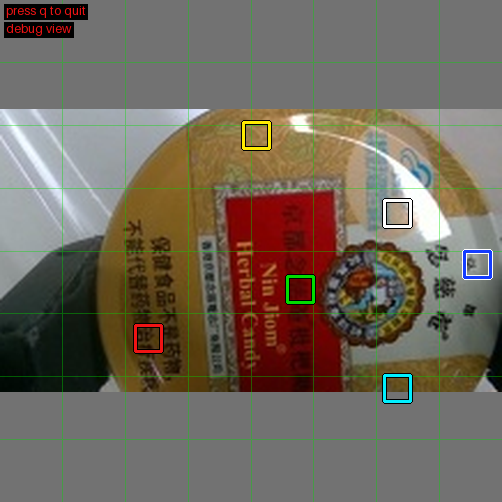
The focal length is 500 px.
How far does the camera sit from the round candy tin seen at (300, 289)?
~0.083 m

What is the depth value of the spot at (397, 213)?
~0.081 m

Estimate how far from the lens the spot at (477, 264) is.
~0.084 m

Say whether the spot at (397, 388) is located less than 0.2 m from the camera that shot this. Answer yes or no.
yes

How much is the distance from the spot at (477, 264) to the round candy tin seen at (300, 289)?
~0.030 m

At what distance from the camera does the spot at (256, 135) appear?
~0.079 m

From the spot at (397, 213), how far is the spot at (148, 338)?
~0.046 m

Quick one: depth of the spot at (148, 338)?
~0.084 m

